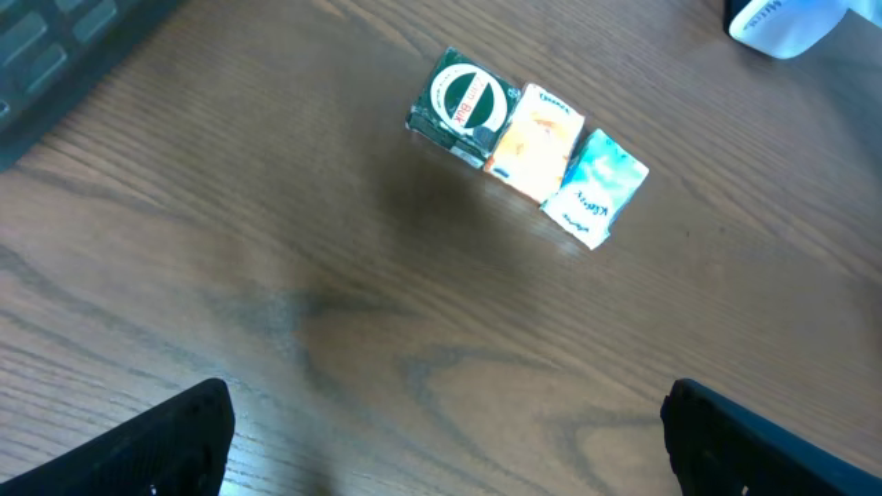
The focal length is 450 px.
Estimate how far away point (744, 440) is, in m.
0.07
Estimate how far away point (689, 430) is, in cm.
8.3
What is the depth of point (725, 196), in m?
0.40
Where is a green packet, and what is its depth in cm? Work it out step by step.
Position in the image: (463, 105)
Endpoints: (425, 85), (502, 130)
Apparent size = √((502 - 425)² + (130 - 85)²) = 89 px
True size ≈ 6.0 cm
Distance = focal length × true size / apparent size = 450 × 6.0 / 89 = 30.3 cm
